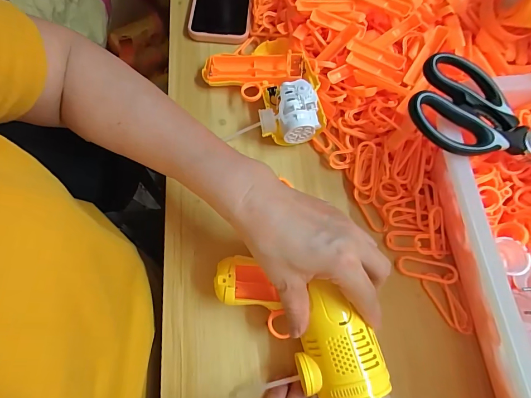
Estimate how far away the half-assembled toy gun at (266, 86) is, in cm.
39.3
